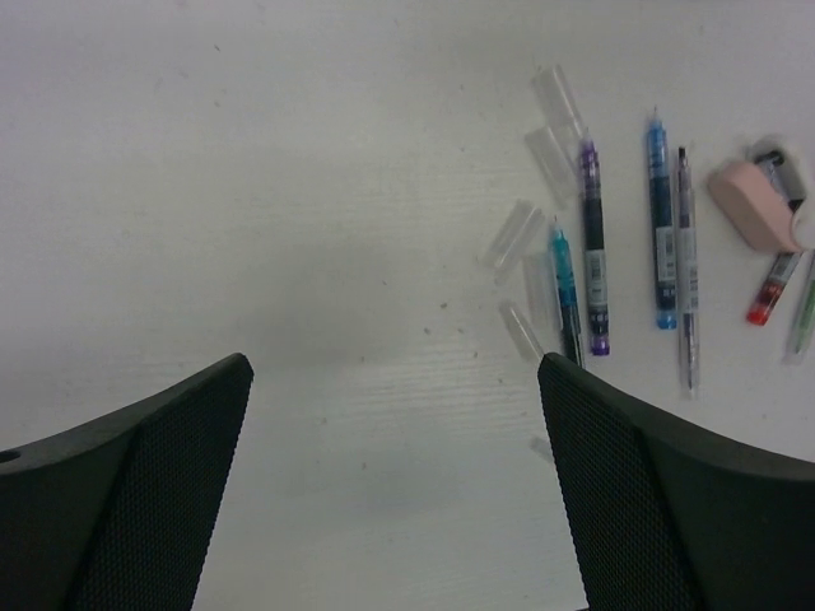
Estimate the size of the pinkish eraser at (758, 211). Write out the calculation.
Physical span: about 5.9 cm
Endpoints: (724, 168), (789, 251)
Apparent span = sqrt((789 - 724)^2 + (251 - 168)^2) = 105 px
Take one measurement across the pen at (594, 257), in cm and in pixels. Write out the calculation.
Physical span: about 11.7 cm
Endpoints: (589, 137), (599, 354)
Apparent span = sqrt((599 - 589)^2 + (354 - 137)^2) = 217 px
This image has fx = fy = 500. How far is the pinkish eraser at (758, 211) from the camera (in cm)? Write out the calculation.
Distance from the camera = focal length * physical span / apparent span = 500 * 5.9 / 105 = 28.1 cm
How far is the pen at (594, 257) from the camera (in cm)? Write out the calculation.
Distance from the camera = focal length * physical span / apparent span = 500 * 11.7 / 217 = 27.0 cm
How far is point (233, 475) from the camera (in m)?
0.243
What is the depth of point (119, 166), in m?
0.221
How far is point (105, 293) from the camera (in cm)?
22.4
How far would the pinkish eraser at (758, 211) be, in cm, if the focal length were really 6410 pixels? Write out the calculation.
Distance from the camera = focal length * physical span / apparent span = 6410 * 5.9 / 105 = 360.2 cm
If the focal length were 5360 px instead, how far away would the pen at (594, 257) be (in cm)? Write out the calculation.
Distance from the camera = focal length * physical span / apparent span = 5360 * 11.7 / 217 = 289.0 cm
